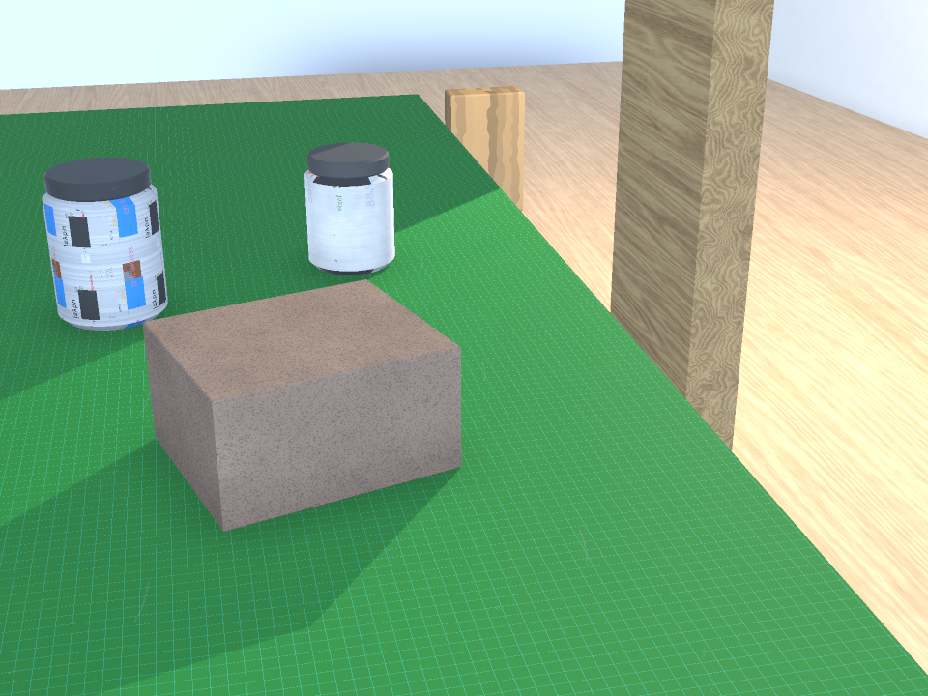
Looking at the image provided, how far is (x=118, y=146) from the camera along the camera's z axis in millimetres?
1571

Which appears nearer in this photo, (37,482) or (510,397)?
(37,482)

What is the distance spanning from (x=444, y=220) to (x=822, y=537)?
40.38 inches

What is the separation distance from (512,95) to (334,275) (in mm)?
2393

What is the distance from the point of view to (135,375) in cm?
95.3

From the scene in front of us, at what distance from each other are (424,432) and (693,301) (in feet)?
4.458

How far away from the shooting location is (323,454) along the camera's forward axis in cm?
76.6

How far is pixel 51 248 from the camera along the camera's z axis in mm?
1018

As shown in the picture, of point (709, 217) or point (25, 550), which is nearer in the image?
point (25, 550)

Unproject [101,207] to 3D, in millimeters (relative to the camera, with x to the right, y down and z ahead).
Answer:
(-282, -109, 989)

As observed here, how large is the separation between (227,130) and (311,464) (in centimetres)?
97.5

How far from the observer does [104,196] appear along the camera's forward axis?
988mm

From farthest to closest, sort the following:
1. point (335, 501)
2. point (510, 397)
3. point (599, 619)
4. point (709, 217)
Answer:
point (709, 217) → point (510, 397) → point (335, 501) → point (599, 619)

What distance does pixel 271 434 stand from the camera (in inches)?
29.25

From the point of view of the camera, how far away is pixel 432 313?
106.6 cm

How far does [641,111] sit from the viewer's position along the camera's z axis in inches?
88.45

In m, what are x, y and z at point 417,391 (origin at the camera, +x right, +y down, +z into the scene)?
(-0.029, 0.027, 0.784)

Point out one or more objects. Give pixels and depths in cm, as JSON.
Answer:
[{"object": "box", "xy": [303, 399], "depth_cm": 74.5}]
